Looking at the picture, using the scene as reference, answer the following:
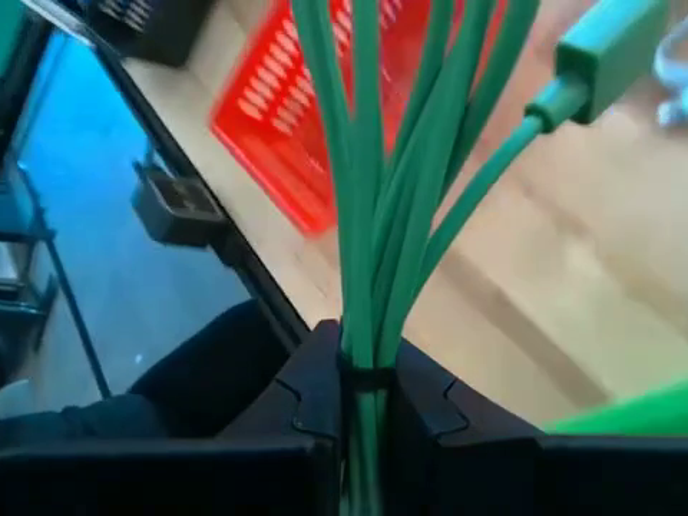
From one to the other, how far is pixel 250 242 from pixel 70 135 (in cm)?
261.0

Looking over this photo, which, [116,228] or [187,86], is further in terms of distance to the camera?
[116,228]

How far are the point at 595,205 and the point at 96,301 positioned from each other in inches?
89.36

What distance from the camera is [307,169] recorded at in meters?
0.28

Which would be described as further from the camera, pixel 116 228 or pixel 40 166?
pixel 40 166

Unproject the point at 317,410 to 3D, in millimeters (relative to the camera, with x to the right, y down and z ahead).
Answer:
(-4, 21, 65)

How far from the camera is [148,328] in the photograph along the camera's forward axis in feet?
5.95

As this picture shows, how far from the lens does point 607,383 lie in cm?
19.2

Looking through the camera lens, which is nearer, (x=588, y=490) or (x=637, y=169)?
(x=588, y=490)

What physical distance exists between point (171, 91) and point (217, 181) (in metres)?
0.11

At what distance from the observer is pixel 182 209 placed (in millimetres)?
296

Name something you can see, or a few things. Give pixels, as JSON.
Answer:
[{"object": "green USB cable", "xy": [397, 187]}]

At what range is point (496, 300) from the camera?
0.22m

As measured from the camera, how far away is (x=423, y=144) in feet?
0.26

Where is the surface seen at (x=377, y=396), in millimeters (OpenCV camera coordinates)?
(6, 24, 80)

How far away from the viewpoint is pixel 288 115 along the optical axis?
0.947 ft

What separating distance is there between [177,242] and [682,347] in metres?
0.27

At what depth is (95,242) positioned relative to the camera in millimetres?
2142
